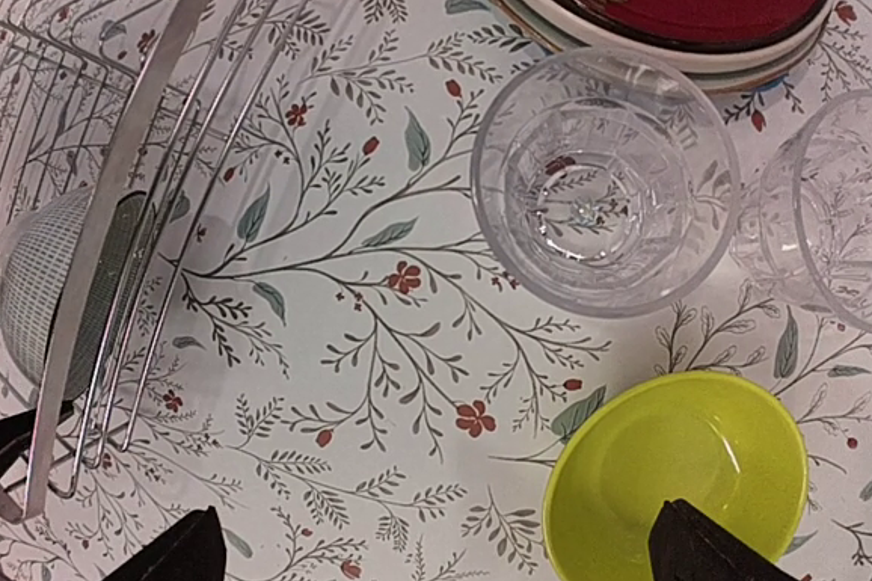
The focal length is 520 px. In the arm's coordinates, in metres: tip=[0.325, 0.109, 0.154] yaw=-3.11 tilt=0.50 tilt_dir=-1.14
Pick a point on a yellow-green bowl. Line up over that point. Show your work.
Yellow-green bowl: at (702, 438)
Where the gripper would land: (500, 394)
Error right in the image ≈ 0.096 m
Error up in the image ≈ -0.022 m
Image right, in the arm's axes = (cos(yaw), sin(yaw)) = (cos(-3.11), sin(-3.11)) = (-1.000, -0.032)
Image up, in the arm's axes = (-sin(yaw), cos(yaw)) = (0.032, -1.000)
Move = error right × image right + error up × image up = 0.096 × (-1.000, -0.032) + (-0.022) × (0.032, -1.000) = (-0.097, 0.019) m
New position = tip + move = (0.325, 0.109) + (-0.097, 0.019) = (0.228, 0.128) m
Length of the move = √((-0.097)² + 0.019²) = 0.099 m
Already lined up (within 0.02 m)? 0.099 ≥ 0.02, so no
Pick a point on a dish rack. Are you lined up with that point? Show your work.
Dish rack: at (118, 46)
Where the gripper would land: (500, 394)
Error right in the image ≈ -0.254 m
Error up in the image ≈ 0.225 m
Image right, in the arm's axes = (cos(yaw), sin(yaw)) = (cos(-3.11), sin(-3.11)) = (-1.000, -0.032)
Image up, in the arm's axes = (-sin(yaw), cos(yaw)) = (0.032, -1.000)
Move = error right × image right + error up × image up = -0.254 × (-1.000, -0.032) + 0.225 × (0.032, -1.000) = (0.261, -0.217) m
New position = tip + move = (0.325, 0.109) + (0.261, -0.217) = (0.586, -0.108) m
Length of the move = √(0.261² + (-0.217)²) = 0.339 m
Lined up (within 0.02 m)? 0.339 ≥ 0.02, so no
